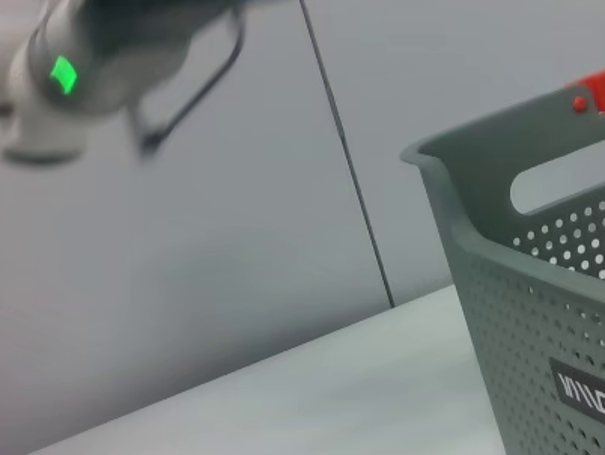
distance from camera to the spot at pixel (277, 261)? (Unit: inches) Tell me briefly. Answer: Around 34 inches.
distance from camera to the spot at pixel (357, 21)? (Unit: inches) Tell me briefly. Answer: Around 33 inches.
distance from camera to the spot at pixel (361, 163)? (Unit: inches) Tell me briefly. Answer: Around 34 inches.
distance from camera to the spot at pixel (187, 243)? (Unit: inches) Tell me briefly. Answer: Around 33 inches.
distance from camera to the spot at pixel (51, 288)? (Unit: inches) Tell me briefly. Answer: Around 33 inches.
